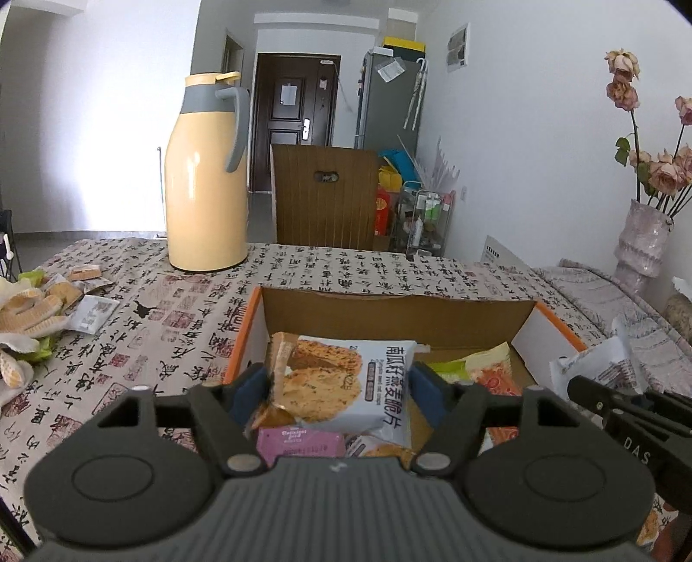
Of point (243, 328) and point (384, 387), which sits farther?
point (243, 328)

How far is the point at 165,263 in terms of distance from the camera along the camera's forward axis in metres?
0.49

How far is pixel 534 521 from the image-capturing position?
36 millimetres

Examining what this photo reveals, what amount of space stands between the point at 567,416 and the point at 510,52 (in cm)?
178.7

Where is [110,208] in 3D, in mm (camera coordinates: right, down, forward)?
(-2145, -751, 2393)

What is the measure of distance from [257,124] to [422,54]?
8.752 feet

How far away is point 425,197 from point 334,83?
10.521 ft

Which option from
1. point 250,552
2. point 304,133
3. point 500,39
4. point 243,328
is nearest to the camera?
point 250,552

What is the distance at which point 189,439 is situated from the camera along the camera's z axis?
0.702 ft

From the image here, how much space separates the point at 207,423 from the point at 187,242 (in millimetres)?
447

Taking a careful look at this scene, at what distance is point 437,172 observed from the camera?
2.25 metres

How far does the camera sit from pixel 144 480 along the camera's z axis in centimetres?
4.6

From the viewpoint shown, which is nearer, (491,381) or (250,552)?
(250,552)

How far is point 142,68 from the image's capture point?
1.85m

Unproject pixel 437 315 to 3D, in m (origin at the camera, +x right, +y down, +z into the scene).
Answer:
(0.106, 0.029, 0.340)

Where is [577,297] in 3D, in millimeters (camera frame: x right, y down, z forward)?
(467, 17, 511)

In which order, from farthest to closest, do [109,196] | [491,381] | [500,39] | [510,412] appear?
[109,196] → [500,39] → [491,381] → [510,412]

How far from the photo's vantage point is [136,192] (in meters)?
2.36

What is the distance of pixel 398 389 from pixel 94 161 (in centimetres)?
327.5

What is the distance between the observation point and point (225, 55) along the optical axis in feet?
8.75

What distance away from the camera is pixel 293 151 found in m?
1.03

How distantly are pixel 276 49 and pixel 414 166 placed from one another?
305.9cm

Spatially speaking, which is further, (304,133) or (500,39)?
(304,133)
